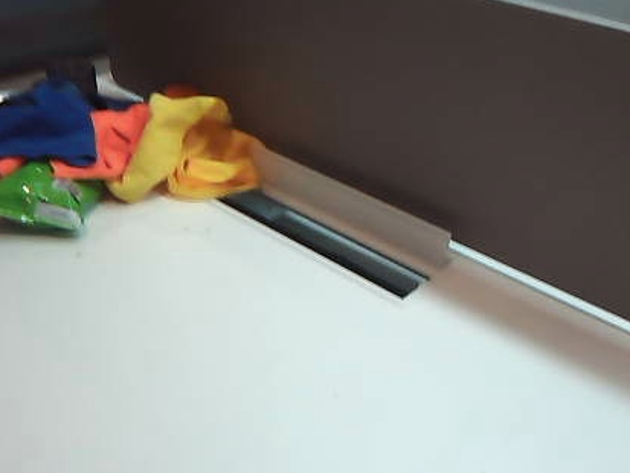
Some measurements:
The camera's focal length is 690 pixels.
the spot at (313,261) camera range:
92 cm
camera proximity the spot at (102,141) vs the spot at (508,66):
The spot at (508,66)
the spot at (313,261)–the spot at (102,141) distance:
36 cm
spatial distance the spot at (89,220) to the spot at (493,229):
55 cm
